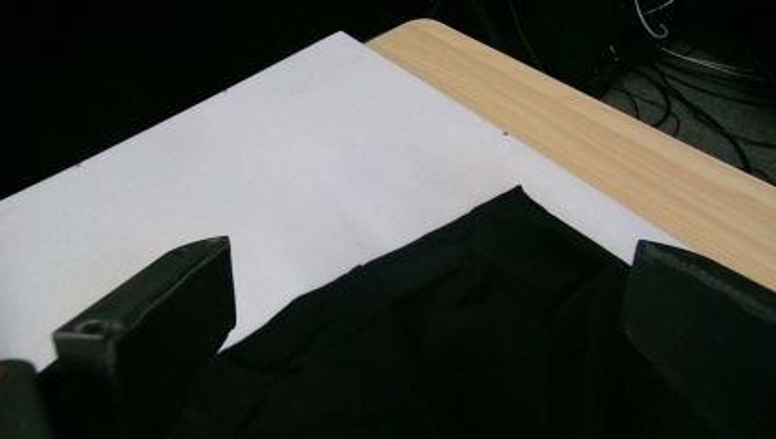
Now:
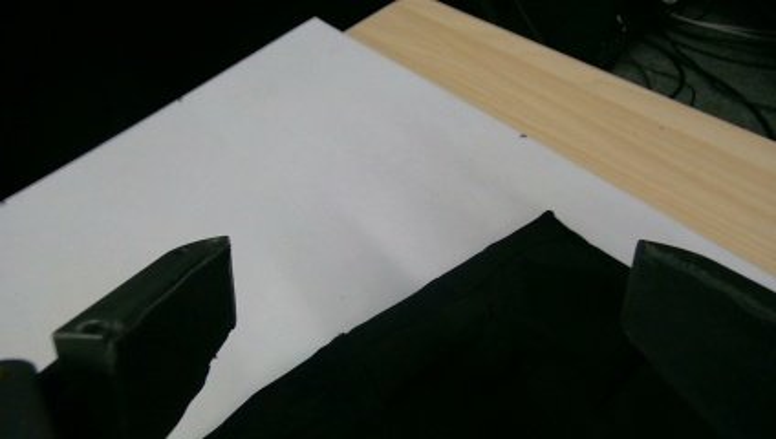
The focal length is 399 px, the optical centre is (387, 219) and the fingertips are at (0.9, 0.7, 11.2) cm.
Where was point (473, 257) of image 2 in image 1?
[460, 217]
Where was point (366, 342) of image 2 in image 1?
[377, 271]
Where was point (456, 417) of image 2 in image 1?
[441, 323]
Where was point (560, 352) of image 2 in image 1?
[520, 282]
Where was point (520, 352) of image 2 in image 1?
[490, 281]
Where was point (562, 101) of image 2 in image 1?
[540, 110]
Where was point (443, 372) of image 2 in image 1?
[433, 292]
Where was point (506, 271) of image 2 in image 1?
[483, 226]
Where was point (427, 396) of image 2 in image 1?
[421, 307]
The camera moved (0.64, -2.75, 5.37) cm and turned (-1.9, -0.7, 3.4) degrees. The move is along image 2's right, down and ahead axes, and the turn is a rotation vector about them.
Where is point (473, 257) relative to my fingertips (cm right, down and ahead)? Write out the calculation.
In image 1: (460, 217)
Lens distortion: small
Without the rotation = (460, 217) rotated by (1.9, 0.7, -3.4) degrees = (464, 199)
Shift in y = 199 - 257 = -58 px
Pixels from centre = 199 - 219 = -20 px
Depth = (focal length * move down - pixels from centre * move ahead) / shift = (399 * (-2.75) - (-20) * 5.37) / (-58) = (-1097.25 - (-107.4)) / (-58) = -989.85 / (-58) = 17.1 cm
Right of the camera = (x - centre x) * depth / focal length = (473 - 387) * 17.1 / 399 = 3.7 cm
Down from the camera = (y - centre y) * depth / focal length = (257 - 219) * 17.1 / 399 = 1.6 cm
From the fingertips = (right, down, depth) - fingertips = (3.7, 1.6, 17.1) - (0.9, 0.7, 11.2) = (2.8, 0.9, 5.9) cm
Between the fingers? no
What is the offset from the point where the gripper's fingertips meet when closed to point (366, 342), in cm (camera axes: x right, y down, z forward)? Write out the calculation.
In image 1: (377, 271)
Lens distortion: small
Without the rotation = (377, 271) rotated by (1.9, 0.7, -3.4) degrees = (385, 258)
Shift in y = 258 - 342 = -84 px
Pixels from centre = 258 - 219 = 39 px
Depth = (focal length * move down - pixels from centre * move ahead) / shift = (399 * (-2.75) - 39 * 5.37) / (-84) = (-1097.25 - 209.43) / (-84) = -1306.68 / (-84) = 15.6 cm
Right of the camera = (x - centre x) * depth / focal length = (366 - 387) * 15.6 / 399 = -0.8 cm
Down from the camera = (y - centre y) * depth / focal length = (342 - 219) * 15.6 / 399 = 4.8 cm
From the fingertips = (right, down, depth) - fingertips = (-0.8, 4.8, 15.6) - (0.9, 0.7, 11.2) = (-1.7, 4.1, 4.4) cm
Between the fingers? no
